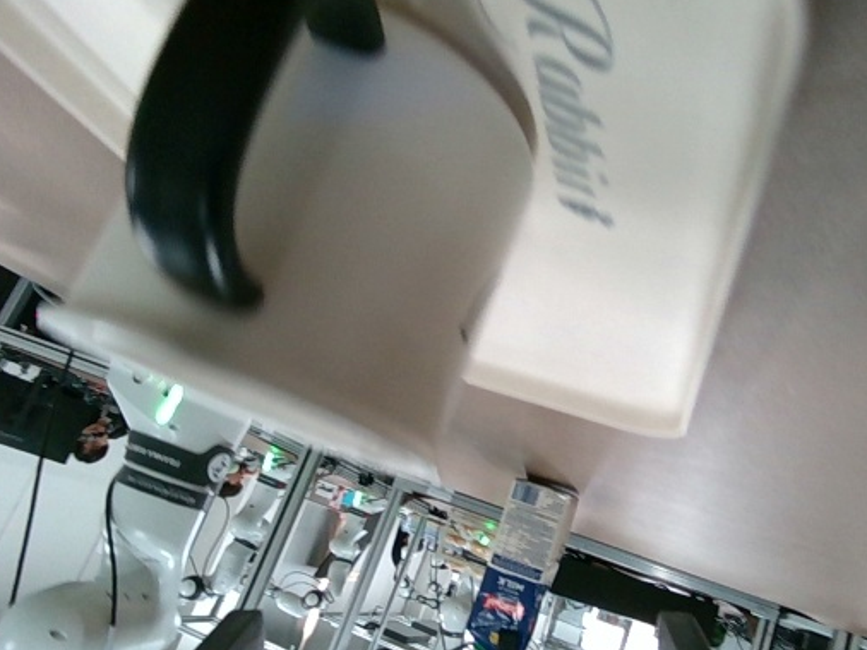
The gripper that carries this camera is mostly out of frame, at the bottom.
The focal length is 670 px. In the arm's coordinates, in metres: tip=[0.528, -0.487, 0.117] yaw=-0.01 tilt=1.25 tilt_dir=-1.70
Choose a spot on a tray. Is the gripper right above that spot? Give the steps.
Tray: at (669, 235)
Where the gripper would land: (603, 219)
Error right in the picture: about 0.019 m
Error up in the picture: about 0.002 m
Picture right, in the arm's axes = (cos(yaw), sin(yaw)) = (cos(-0.01), sin(-0.01)) = (1.000, -0.010)
Picture up, in the arm's axes = (-sin(yaw), cos(yaw)) = (0.010, 1.000)
Move = error right * picture right + error up * picture up = 0.019 * (1.000, -0.010) + 0.002 * (0.010, 1.000) = (0.019, 0.002) m
New position = tip + move = (0.528, -0.487) + (0.019, 0.002) = (0.547, -0.485) m
Length of the move = sqrt(0.019^2 + 0.002^2) = 0.019 m
Lined up (within 0.02 m)? 0.019 < 0.02, so yes
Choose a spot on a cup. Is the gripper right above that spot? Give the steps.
Cup: at (345, 235)
Where the gripper would land: (603, 219)
Error right in the picture: about -0.045 m
Error up in the picture: about 0.058 m (measured in the arm's xy plane; from this camera angle, the point appears below the landing spot)
Picture right, in the arm's axes = (cos(yaw), sin(yaw)) = (cos(-0.01), sin(-0.01)) = (1.000, -0.010)
Picture up, in the arm's axes = (-sin(yaw), cos(yaw)) = (0.010, 1.000)
Move = error right * picture right + error up * picture up = -0.045 * (1.000, -0.010) + 0.058 * (0.010, 1.000) = (-0.044, 0.058) m
New position = tip + move = (0.528, -0.487) + (-0.044, 0.058) = (0.484, -0.429) m
Length of the move = sqrt((-0.044)^2 + 0.058^2) = 0.073 m
Lined up (within 0.02 m)? 0.073 >= 0.02, so no
